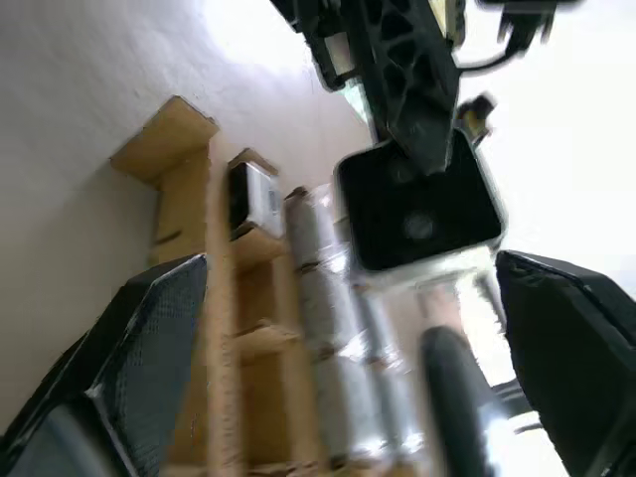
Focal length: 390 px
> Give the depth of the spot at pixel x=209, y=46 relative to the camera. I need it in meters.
Maybe 0.299 meters.
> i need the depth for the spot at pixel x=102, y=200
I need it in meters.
The depth is 0.159 meters.
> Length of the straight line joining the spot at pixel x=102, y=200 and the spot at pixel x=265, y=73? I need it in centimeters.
About 26.4 centimeters.
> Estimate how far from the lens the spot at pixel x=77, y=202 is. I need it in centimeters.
That's 14.8 centimeters.
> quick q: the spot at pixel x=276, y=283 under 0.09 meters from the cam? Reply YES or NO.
NO
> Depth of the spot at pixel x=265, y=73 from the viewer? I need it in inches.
Around 14.8 inches.
